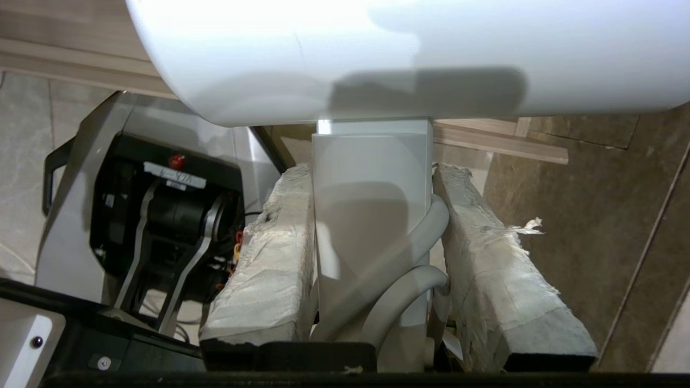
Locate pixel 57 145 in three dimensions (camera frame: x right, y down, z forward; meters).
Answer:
(-0.779, -0.131, 0.951)

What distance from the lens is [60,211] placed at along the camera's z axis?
2.559 ft

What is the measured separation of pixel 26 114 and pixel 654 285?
4.390 ft

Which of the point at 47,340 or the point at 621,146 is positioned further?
the point at 621,146

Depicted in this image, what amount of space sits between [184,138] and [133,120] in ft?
0.334

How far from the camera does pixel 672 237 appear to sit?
370 millimetres

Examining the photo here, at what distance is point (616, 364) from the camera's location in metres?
0.417

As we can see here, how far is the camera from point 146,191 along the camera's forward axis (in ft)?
2.524

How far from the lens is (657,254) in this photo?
1.258ft

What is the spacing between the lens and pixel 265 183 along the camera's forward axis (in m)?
0.687

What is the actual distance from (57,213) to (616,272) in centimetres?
104.8

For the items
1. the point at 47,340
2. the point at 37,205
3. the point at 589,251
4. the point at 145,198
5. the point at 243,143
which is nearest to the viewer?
the point at 47,340

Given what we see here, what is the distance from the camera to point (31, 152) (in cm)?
96.0

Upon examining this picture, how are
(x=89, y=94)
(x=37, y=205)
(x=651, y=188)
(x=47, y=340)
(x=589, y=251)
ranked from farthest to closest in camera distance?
(x=37, y=205) → (x=89, y=94) → (x=589, y=251) → (x=651, y=188) → (x=47, y=340)

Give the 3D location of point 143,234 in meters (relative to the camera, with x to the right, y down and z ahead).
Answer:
(-0.465, 0.093, 0.812)

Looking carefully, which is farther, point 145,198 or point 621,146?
point 145,198

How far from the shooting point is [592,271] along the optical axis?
0.481 metres

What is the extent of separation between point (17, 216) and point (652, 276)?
151.4 centimetres

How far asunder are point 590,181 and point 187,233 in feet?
2.576

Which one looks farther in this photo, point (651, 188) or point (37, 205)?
point (37, 205)

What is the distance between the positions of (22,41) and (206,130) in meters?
0.337

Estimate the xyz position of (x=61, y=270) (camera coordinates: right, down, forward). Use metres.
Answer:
(-0.671, 0.182, 0.829)

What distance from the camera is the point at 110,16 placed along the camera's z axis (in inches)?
24.03
